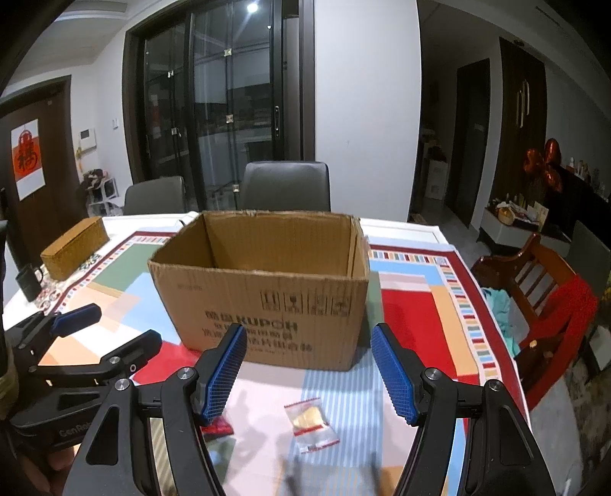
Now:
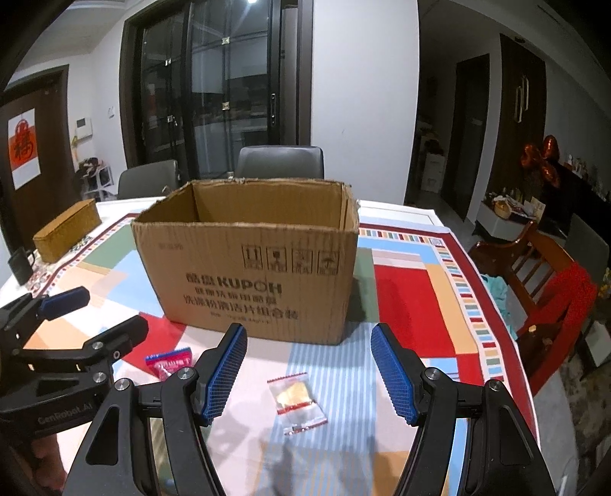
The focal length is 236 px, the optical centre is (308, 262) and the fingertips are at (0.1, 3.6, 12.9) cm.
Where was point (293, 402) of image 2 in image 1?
[308, 424]
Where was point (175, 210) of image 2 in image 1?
[189, 242]
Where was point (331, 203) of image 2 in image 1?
[340, 237]
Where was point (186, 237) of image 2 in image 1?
[205, 281]
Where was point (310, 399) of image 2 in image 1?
[323, 421]
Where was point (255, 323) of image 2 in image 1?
[272, 353]
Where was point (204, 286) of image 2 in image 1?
[223, 322]
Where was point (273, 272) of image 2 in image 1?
[289, 313]
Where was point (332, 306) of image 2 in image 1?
[344, 340]
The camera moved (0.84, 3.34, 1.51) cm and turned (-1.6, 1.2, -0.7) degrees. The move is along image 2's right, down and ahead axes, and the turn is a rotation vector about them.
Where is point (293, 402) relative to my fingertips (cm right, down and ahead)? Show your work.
In image 1: (308, 424)
Lens distortion: too large to triangulate
Depth ≈ 20.1 cm
Right of the camera ≈ -1.5 cm
Down from the camera ≈ 13.6 cm
Offset = (right, down, depth) - fingertips = (-1.5, 13.6, 20.1) - (0.1, 3.6, 12.9) = (-1.6, 10.0, 7.2) cm
Between the fingers? no
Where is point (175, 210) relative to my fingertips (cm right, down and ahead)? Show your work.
In image 1: (189, 242)
Lens distortion: too large to triangulate
Depth ≈ 28.2 cm
Right of the camera ≈ -18.3 cm
Down from the camera ≈ -7.2 cm
Offset = (right, down, depth) - fingertips = (-18.3, -7.2, 28.2) - (0.1, 3.6, 12.9) = (-18.4, -10.8, 15.3) cm
Between the fingers? no
